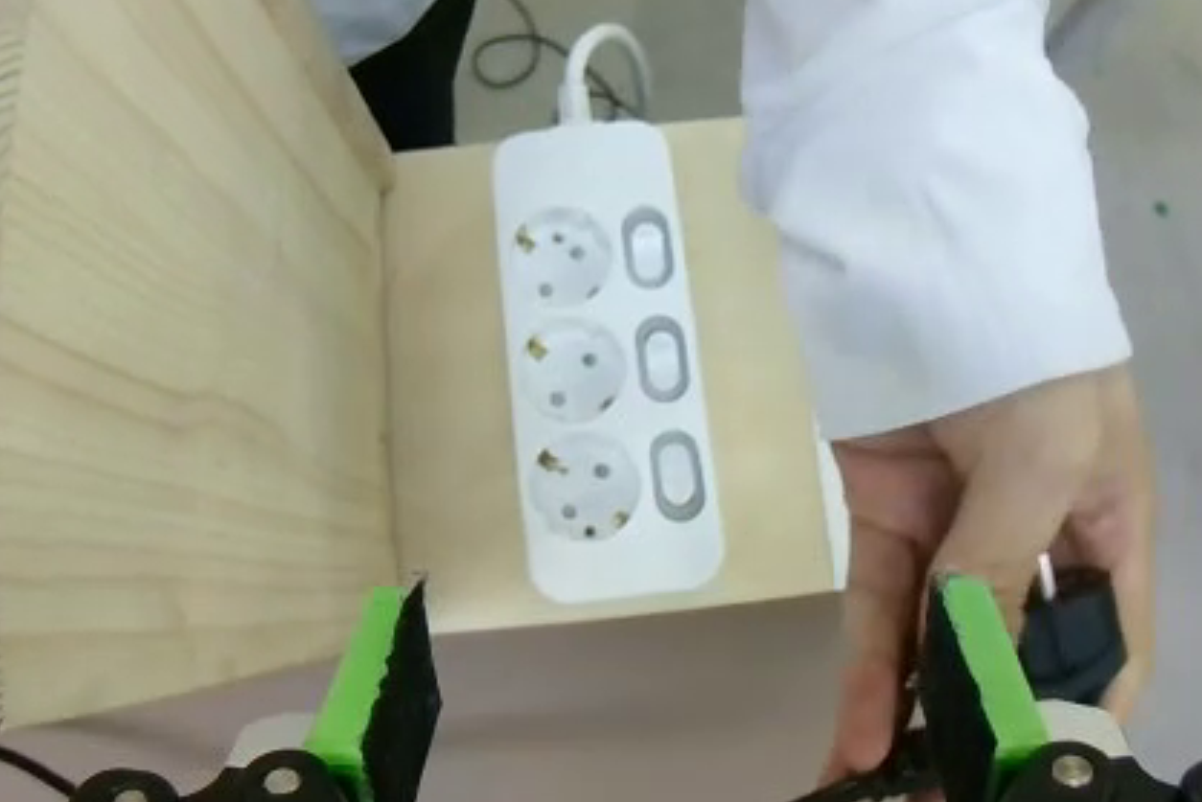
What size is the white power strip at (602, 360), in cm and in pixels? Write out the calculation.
Real span ≈ 17.4 cm
Edge pixels: (574, 124), (631, 595)
Span in the image = √((631 − 574)² + (595 − 124)²) = 474 px
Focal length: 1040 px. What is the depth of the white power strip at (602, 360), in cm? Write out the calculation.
Distance from the camera = focal length × real span / span in the image = 1040 × 17.4 / 474 = 38.2 cm
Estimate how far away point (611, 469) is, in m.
0.36
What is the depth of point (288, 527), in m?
0.26
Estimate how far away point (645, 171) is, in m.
0.38
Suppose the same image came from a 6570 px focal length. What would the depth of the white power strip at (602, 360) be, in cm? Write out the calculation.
Distance from the camera = focal length × real span / span in the image = 6570 × 17.4 / 474 = 241.2 cm
